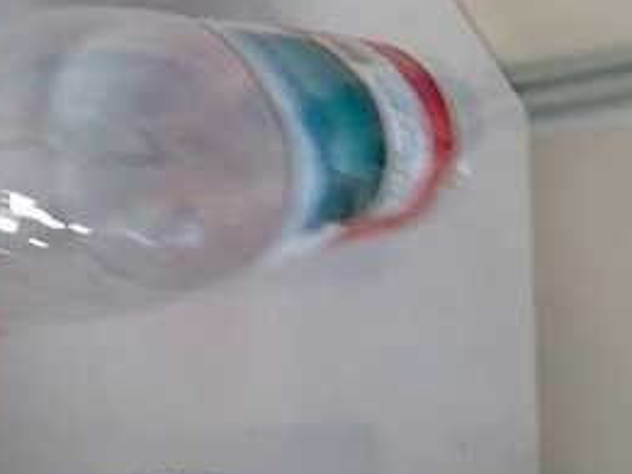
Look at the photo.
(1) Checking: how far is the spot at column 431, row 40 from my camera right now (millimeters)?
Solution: 501
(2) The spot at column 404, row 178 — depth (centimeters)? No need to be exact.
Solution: 24
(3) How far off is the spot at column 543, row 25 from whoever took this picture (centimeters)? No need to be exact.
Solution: 66
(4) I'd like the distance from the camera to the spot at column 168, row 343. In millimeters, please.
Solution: 256
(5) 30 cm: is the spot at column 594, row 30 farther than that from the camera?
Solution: yes
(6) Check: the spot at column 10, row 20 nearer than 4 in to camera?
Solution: no
